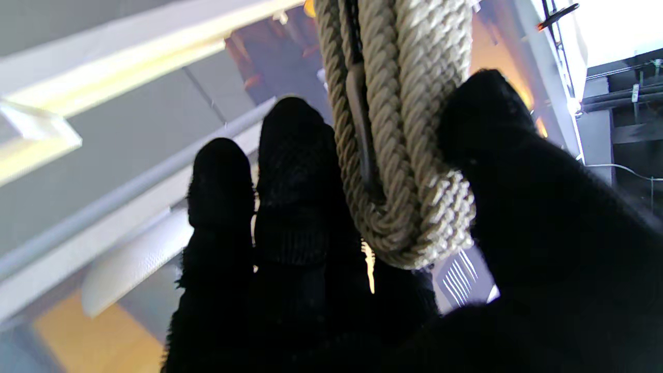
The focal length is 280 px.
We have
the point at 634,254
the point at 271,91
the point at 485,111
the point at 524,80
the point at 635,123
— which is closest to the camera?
the point at 634,254

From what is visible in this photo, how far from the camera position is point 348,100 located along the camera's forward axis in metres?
0.09

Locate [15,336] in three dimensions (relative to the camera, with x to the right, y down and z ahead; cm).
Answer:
(-29.2, 13.9, 25.4)

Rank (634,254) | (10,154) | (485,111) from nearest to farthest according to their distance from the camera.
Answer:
1. (634,254)
2. (485,111)
3. (10,154)

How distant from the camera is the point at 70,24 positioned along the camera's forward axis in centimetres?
29.3

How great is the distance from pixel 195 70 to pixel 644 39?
15.888ft

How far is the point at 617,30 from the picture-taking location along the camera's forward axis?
9.876 ft

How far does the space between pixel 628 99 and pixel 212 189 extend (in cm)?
489.4

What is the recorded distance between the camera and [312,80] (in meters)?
0.44

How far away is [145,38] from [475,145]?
396 mm

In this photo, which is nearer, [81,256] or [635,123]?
[81,256]

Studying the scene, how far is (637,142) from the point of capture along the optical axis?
3.03 metres

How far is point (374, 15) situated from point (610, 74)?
5.26m

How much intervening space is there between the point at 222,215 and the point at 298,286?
3.7cm

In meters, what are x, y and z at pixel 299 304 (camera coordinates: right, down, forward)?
(-0.009, 0.033, 0.078)

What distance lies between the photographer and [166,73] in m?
0.34

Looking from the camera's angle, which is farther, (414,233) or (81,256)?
(81,256)

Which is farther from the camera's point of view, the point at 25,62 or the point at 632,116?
the point at 632,116

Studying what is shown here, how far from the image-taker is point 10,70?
267mm

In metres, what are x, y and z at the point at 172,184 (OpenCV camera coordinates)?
(-0.186, -0.003, 0.330)

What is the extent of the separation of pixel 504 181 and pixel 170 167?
1.155ft

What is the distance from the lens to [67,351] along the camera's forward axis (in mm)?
273

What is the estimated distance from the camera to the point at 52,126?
0.28 m
